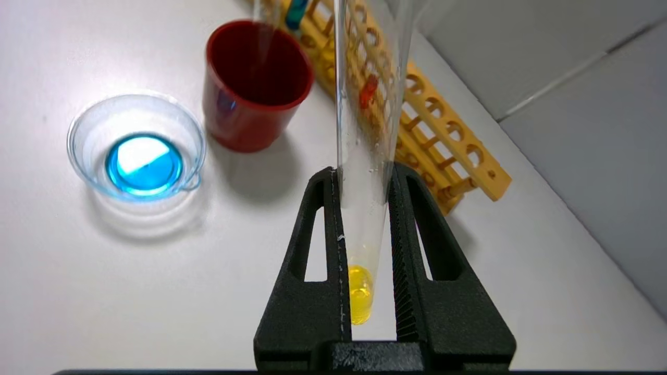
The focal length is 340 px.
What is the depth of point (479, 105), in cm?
50.2
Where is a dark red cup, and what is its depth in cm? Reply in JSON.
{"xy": [258, 85], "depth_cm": 31.2}
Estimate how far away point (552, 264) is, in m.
0.451
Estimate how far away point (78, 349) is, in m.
0.223
